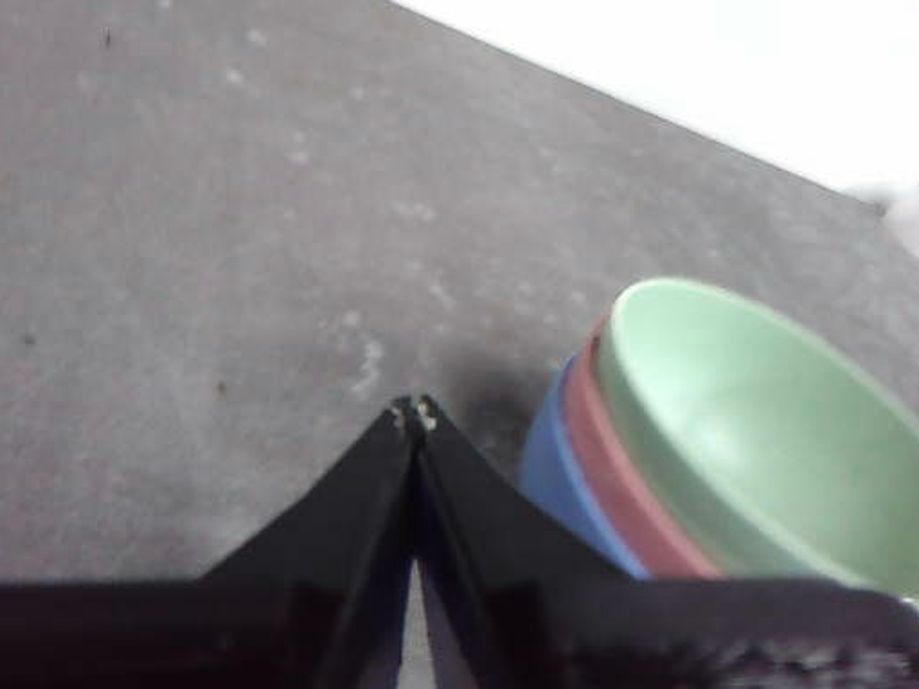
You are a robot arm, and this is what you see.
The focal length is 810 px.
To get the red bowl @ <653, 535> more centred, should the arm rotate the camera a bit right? yes
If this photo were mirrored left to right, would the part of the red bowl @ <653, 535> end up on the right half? no
